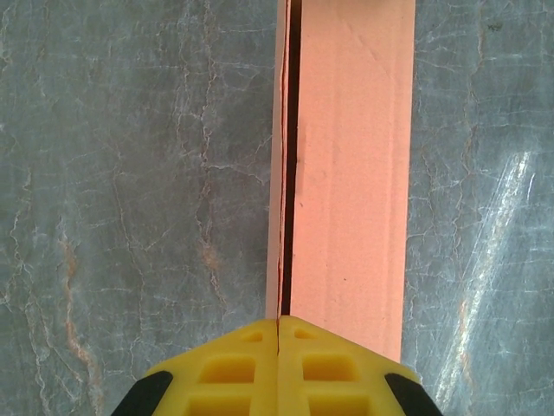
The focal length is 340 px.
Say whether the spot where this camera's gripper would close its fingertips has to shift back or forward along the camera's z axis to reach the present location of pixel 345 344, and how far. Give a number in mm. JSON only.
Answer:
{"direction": "back", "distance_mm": 19}

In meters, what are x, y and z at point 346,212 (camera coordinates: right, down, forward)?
(0.025, 0.001, 0.116)

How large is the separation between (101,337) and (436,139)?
263 millimetres

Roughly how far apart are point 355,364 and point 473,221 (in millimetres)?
190

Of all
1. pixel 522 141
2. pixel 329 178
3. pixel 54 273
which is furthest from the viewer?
pixel 54 273

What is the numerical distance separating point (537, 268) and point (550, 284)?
0.043 ft

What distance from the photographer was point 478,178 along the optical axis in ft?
0.717

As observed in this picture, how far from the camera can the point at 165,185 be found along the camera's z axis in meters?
0.233

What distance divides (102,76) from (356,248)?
218 millimetres

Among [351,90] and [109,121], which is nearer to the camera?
[351,90]

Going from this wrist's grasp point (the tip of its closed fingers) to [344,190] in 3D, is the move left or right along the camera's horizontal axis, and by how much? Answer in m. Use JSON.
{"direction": "right", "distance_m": 0.023}

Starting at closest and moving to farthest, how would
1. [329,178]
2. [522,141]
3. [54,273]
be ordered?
[329,178] < [522,141] < [54,273]

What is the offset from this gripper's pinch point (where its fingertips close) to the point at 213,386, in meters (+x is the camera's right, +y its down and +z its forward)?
(-0.012, -0.004, -0.035)

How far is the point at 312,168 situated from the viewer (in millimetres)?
115

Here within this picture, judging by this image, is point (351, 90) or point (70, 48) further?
point (70, 48)

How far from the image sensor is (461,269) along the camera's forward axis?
0.219m

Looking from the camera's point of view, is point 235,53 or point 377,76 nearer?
point 377,76

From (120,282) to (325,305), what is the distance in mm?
171

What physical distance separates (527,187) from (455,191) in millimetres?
45

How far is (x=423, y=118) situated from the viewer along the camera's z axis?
0.726ft

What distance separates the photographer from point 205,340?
0.753 ft

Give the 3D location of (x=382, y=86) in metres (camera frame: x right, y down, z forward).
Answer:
(0.038, -0.042, 0.117)

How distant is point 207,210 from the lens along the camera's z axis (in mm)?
231

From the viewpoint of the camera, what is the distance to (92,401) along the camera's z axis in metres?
0.234

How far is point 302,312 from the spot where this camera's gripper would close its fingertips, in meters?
0.023

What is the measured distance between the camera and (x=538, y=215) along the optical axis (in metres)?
0.215

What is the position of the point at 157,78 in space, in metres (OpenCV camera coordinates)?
(-0.079, -0.090, 0.234)
